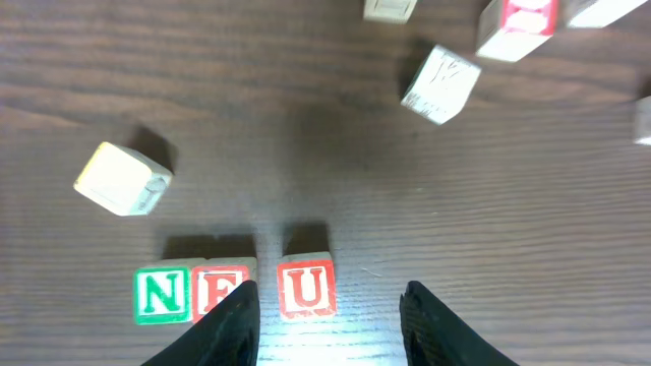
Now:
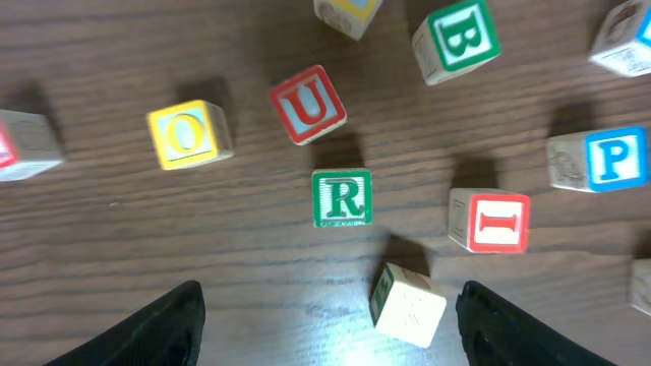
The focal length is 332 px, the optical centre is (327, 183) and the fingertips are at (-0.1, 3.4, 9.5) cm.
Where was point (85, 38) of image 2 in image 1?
out of view
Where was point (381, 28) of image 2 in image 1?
out of view
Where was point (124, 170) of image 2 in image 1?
out of view
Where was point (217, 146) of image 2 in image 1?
out of view
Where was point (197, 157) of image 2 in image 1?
out of view
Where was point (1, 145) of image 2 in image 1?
out of view
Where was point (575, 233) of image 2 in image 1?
[587, 69]
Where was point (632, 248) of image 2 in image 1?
[636, 90]
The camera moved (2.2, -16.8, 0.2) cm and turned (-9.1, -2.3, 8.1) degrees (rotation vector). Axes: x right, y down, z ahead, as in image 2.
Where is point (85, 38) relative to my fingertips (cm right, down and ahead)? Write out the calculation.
Same point in image 1: out of view, so can't triangulate
Depth ~ 18.8 cm
Right of the camera ~ -13.9 cm
Down from the camera ~ -8.3 cm
Offset = (right, down, depth) - fingertips = (-13.9, -8.3, 18.8) - (-0.1, 3.4, 9.5) = (-13.8, -11.7, 9.3) cm
Is that point where the fingertips would close? no
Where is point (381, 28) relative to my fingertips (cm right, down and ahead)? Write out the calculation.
Same point in image 1: out of view, so can't triangulate
Depth ~ 18.8 cm
Right of the camera = (x - centre x) * depth / focal length = (381 - 327) * 18.8 / 332 = 3.1 cm
Down from the camera = (y - centre y) * depth / focal length = (28 - 183) * 18.8 / 332 = -8.8 cm
Offset = (right, down, depth) - fingertips = (3.1, -8.8, 18.8) - (-0.1, 3.4, 9.5) = (3.2, -12.2, 9.3) cm
Is that point where the fingertips would close? no
